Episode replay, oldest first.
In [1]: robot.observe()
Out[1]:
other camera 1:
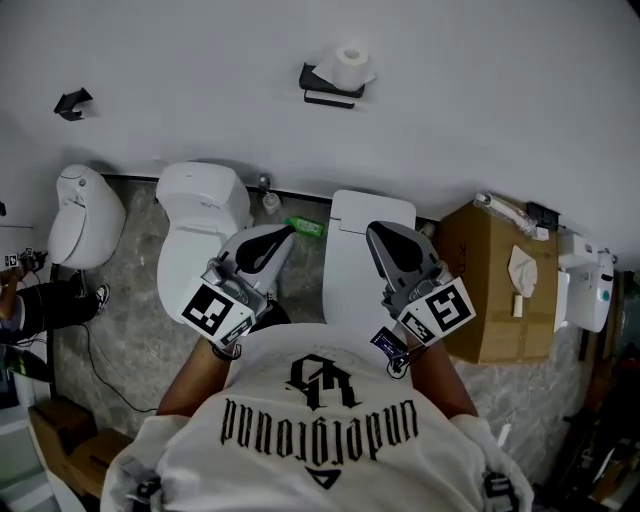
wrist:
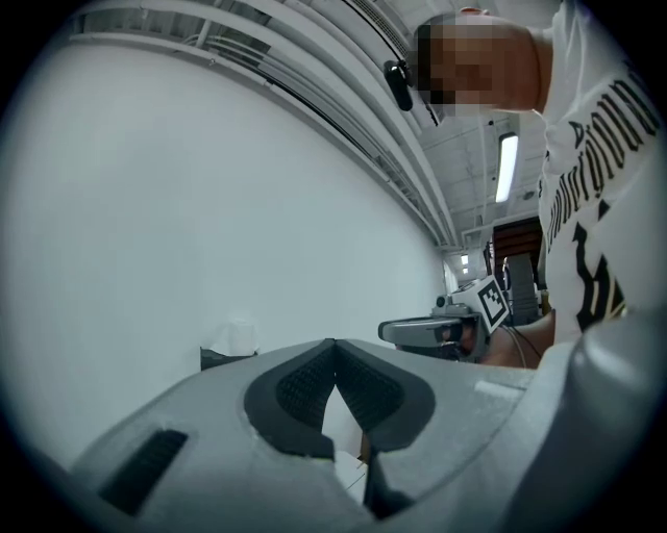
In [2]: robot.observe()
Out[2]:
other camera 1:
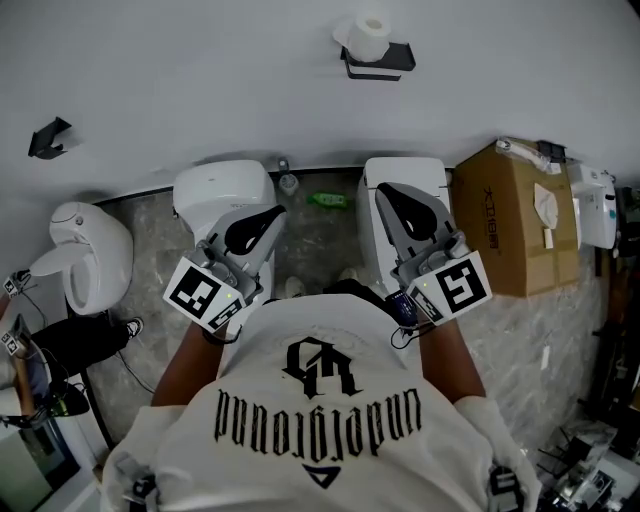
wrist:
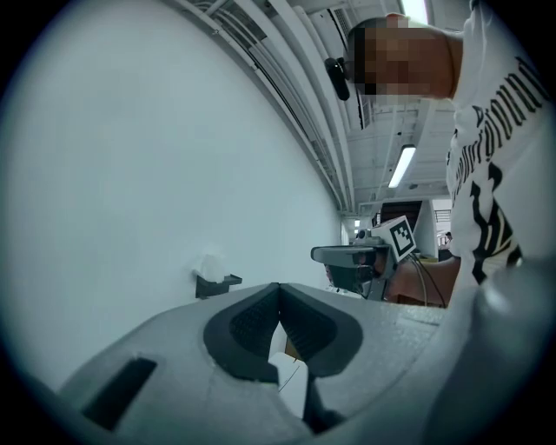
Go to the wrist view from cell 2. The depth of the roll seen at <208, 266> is 0.486 meters.
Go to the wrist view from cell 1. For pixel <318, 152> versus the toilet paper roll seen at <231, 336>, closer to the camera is the toilet paper roll seen at <231, 336>.
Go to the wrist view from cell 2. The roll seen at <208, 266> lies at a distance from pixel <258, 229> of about 0.368 meters.
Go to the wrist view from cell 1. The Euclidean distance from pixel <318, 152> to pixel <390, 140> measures 0.606 meters.
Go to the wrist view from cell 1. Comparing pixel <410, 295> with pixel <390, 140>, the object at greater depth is pixel <410, 295>.
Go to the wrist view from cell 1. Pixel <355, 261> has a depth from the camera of 1.001 meters.
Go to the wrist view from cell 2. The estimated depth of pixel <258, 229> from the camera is 0.785 meters.
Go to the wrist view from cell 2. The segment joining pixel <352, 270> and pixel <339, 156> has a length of 2.215 meters.
